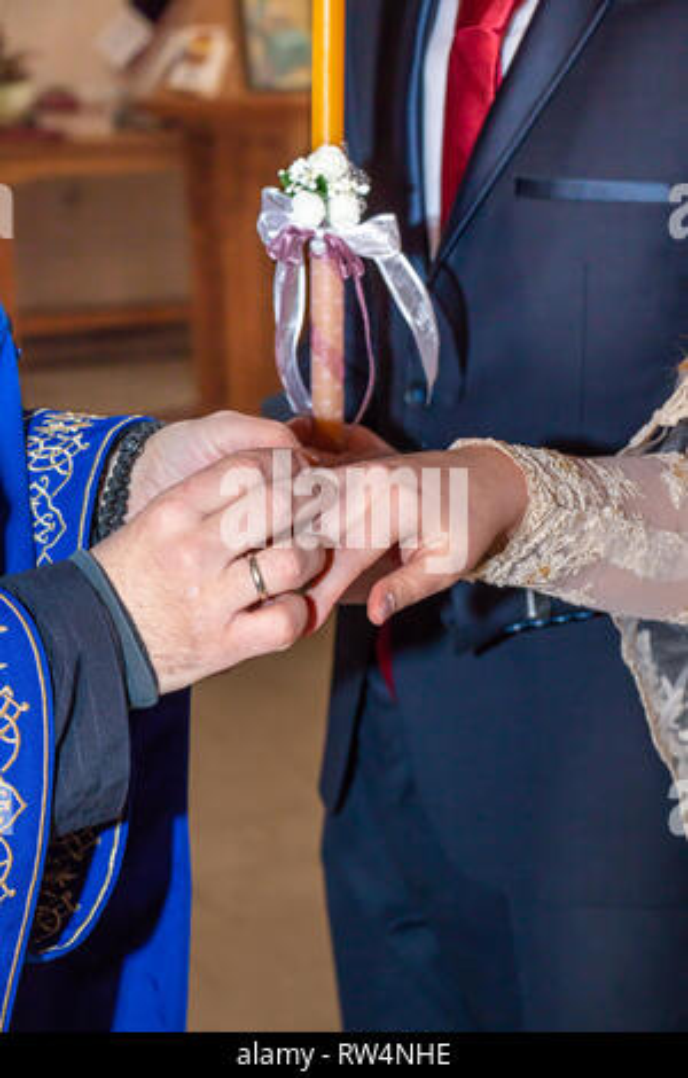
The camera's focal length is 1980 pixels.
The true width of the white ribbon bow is 97 mm.
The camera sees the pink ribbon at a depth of 998 mm.
